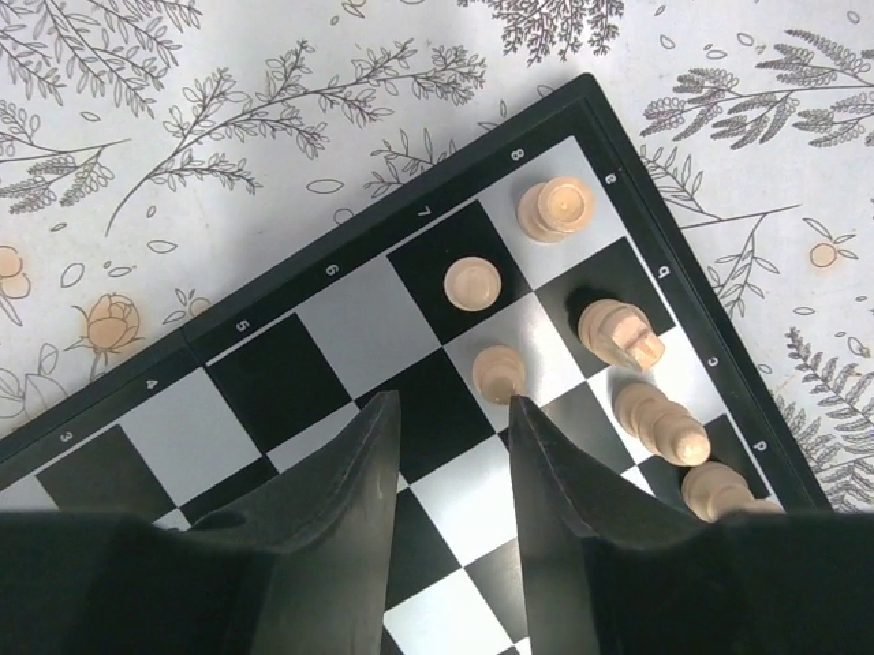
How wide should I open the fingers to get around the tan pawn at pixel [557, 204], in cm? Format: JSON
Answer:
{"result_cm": 1.3}
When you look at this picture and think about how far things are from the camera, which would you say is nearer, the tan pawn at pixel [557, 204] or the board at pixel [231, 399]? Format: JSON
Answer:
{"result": "tan pawn"}
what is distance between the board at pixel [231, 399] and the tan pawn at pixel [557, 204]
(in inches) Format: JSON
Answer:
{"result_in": 4.4}
